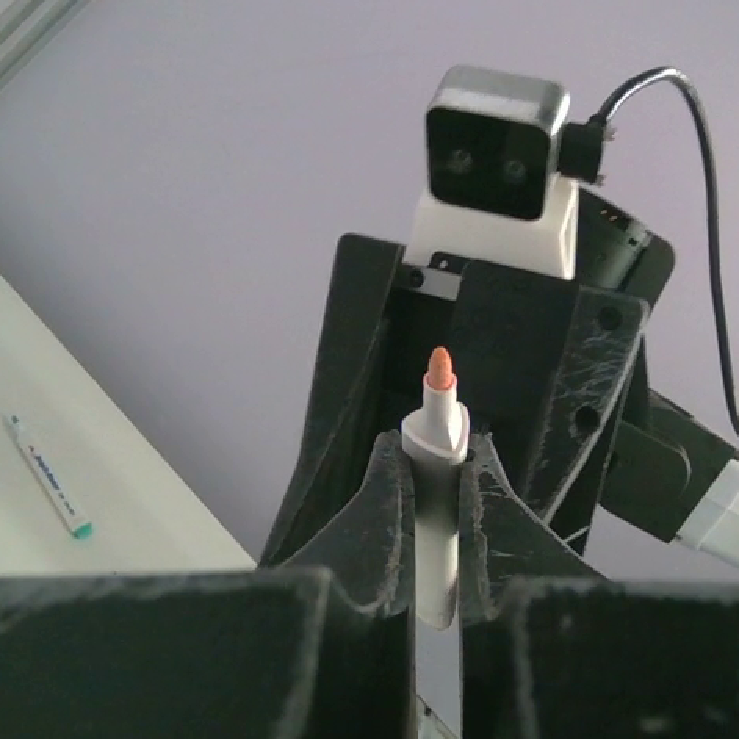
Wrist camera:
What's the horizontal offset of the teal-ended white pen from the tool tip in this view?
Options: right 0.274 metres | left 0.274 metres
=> left 0.274 metres
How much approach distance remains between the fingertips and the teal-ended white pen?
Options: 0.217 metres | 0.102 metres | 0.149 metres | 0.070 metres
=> 0.149 metres
